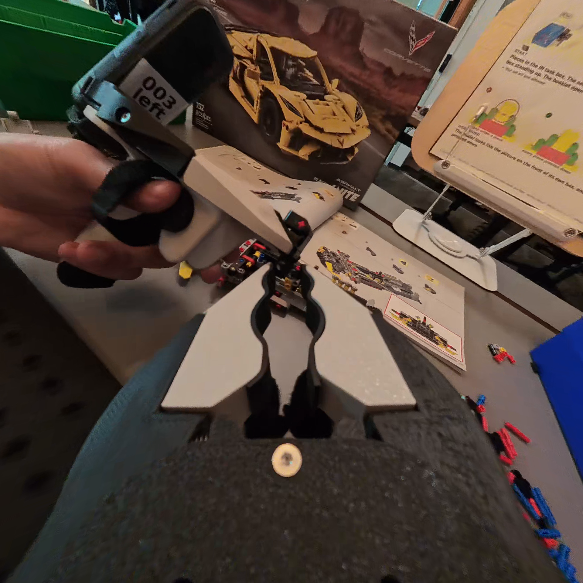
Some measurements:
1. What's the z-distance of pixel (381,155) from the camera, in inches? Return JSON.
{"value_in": 16.4}
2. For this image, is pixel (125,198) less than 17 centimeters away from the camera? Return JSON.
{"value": true}
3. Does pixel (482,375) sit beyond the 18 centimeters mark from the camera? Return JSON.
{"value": true}
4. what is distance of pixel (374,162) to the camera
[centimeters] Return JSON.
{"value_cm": 42.6}
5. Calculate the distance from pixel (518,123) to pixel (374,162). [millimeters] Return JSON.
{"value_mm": 197}
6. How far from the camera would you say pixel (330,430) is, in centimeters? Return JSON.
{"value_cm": 19.6}
